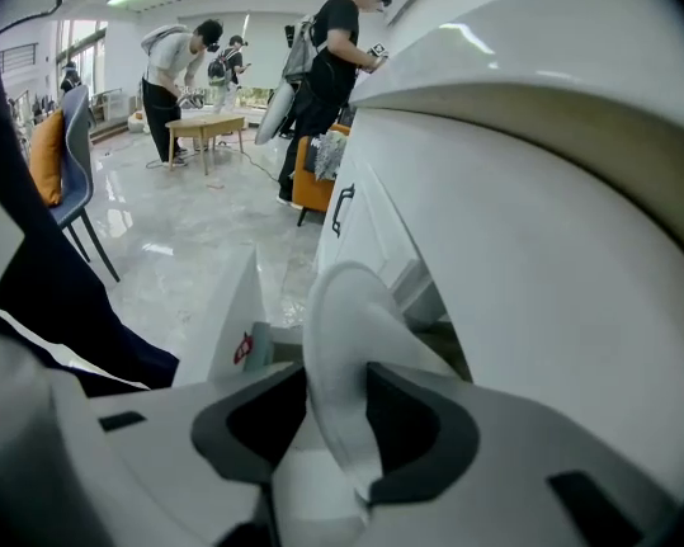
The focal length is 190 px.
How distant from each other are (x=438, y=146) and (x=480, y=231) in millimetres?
80

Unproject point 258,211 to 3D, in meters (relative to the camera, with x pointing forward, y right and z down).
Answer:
(1.206, -0.575, -0.426)

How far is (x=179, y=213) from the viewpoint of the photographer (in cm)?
97.7

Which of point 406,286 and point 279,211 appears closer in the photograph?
point 406,286

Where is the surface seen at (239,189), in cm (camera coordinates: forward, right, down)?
(134.2, -82.7, -67.3)

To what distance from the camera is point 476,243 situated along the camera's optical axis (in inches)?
3.30

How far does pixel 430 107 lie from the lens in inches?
3.99

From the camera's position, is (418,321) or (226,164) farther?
(226,164)

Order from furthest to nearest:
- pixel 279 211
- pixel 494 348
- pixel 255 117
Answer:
pixel 255 117 → pixel 279 211 → pixel 494 348

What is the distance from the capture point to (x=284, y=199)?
4.320ft

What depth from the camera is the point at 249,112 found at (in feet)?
10.013

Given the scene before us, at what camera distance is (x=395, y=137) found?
195mm

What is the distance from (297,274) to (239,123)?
196.3cm

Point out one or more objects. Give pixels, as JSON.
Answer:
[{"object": "sink cabinet", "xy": [539, 194]}, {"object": "pulled-out white drawer", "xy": [231, 321]}, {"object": "white plate", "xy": [339, 347]}]

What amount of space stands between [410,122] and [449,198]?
12.0cm

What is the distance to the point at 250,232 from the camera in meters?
1.037

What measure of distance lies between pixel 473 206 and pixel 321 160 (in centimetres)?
93.8

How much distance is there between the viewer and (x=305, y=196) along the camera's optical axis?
1.039 meters
